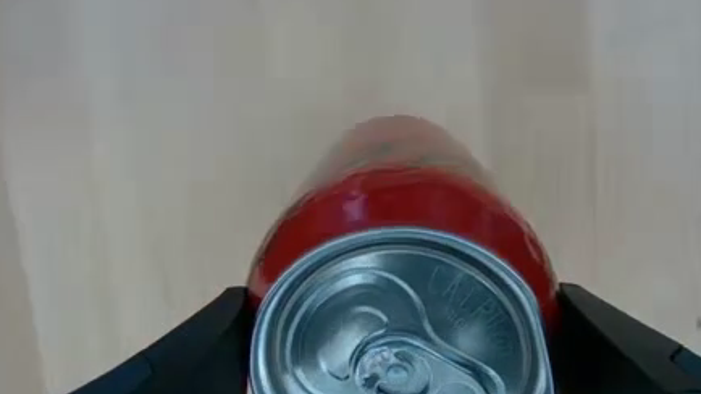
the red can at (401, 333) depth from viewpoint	9.0 cm.
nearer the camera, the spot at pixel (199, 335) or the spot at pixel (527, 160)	The spot at pixel (199, 335).
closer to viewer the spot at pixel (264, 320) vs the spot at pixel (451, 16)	The spot at pixel (264, 320).
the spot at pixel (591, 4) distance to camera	23.7 cm.
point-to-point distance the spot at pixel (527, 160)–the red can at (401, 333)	17.5 cm.
